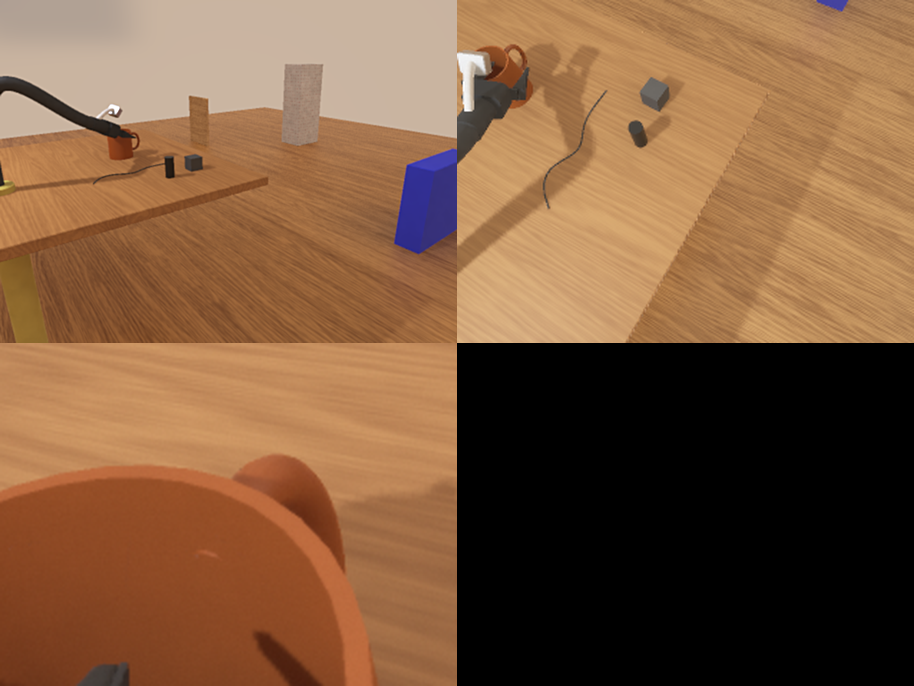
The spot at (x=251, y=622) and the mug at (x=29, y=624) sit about 1.6 inches from each other.
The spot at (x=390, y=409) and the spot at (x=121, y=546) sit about 7.0 inches from each other.
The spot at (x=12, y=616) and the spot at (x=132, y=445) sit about 6.9 inches from each other.
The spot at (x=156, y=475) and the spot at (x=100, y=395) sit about 9.1 inches from each other.
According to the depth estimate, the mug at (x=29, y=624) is 5.9 inches from the camera.
